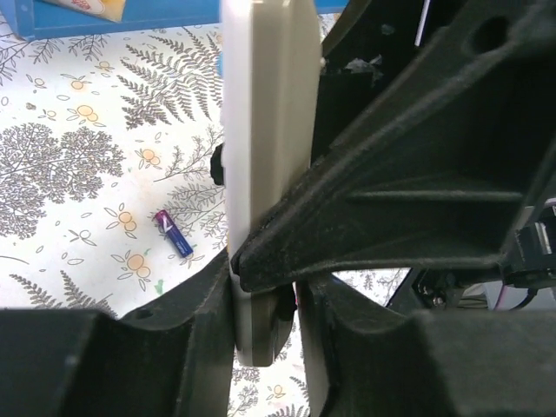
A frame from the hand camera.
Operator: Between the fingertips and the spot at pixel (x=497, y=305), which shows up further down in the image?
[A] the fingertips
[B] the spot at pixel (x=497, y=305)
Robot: [B] the spot at pixel (x=497, y=305)
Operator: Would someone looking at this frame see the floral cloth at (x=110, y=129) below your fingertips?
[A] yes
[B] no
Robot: [B] no
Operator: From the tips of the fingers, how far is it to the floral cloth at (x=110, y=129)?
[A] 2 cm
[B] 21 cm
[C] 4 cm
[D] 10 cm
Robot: [B] 21 cm
